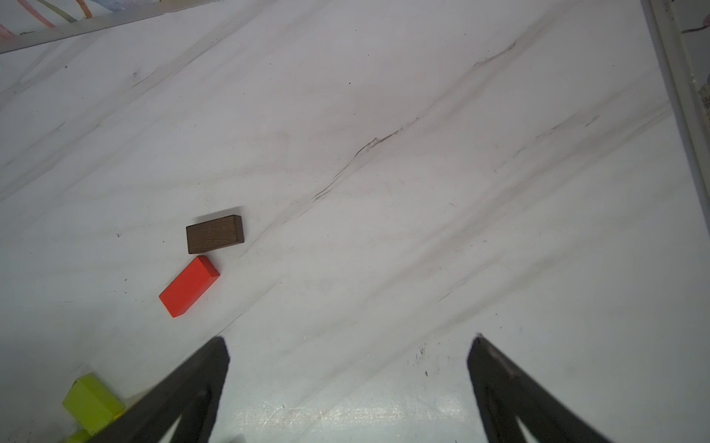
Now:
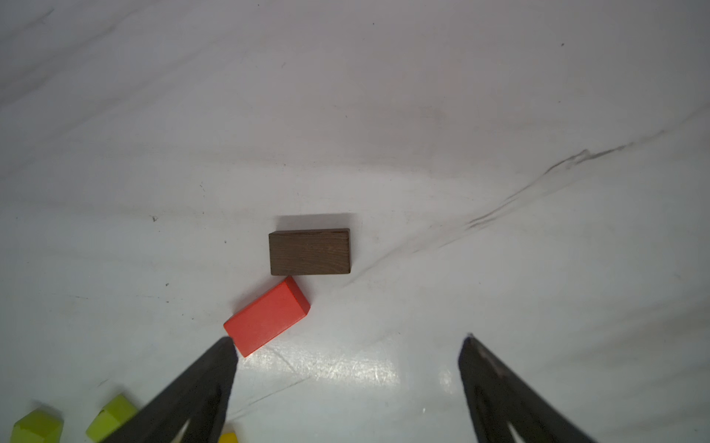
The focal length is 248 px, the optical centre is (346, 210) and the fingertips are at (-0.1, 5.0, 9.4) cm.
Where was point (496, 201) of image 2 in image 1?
[329, 179]
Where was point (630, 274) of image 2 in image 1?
[421, 209]
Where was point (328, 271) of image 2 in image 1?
[224, 244]
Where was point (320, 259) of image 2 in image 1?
[218, 236]
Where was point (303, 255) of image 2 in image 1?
[207, 236]
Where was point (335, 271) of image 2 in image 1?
[229, 243]
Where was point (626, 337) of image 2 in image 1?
[428, 254]
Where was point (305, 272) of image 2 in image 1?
[210, 248]
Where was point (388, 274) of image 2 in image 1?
[268, 241]
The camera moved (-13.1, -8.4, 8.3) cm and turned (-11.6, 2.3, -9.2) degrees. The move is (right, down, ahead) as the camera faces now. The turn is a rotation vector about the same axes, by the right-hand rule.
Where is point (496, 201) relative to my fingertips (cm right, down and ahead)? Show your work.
In image 1: (329, 179)
Lens distortion: small
With the camera's turn undone = (329, 179) rotated by (11.6, -2.3, 9.2) degrees = (328, 123)
Parallax in x = 328 - 496 = -168 px
Pixels from centre = 328 - 346 = -18 px
Depth = (focal length * move right - pixels from centre * move ahead) / parallax = (248 * (-13.1) - (-18) * 8.3) / (-168) = (-3248.8 - (-149.4)) / (-168) = -3099.4 / (-168) = 18.4 cm
Right of the camera = (x - centre x) * depth / focal length = (496 - 346) * 18.4 / 248 = 11.1 cm
Down from the camera = (y - centre y) * depth / focal length = (201 - 210) * 18.4 / 248 = -0.7 cm
Offset = (right, down, depth) - fingertips = (11.1, -0.7, 18.4) - (-0.1, 5.0, 9.4) = (11.2, -5.7, 9.0) cm
Between the fingers? no
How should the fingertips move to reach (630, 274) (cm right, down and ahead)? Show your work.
In image 1: (421, 209)
Lens distortion: small
With the camera's turn undone = (421, 209) rotated by (11.6, -2.3, 9.2) degrees = (415, 170)
Parallax in x = 415 - 630 = -215 px
Pixels from centre = 415 - 346 = 69 px
Depth = (focal length * move right - pixels from centre * move ahead) / parallax = (248 * (-13.1) - 69 * 8.3) / (-215) = (-3248.8 - 572.7) / (-215) = -3821.5 / (-215) = 17.8 cm
Right of the camera ≈ 20.4 cm
Down from the camera ≈ 4.4 cm
Offset = (right, down, depth) - fingertips = (20.4, 4.4, 17.8) - (-0.1, 5.0, 9.4) = (20.5, -0.6, 8.4) cm
Between the fingers? no
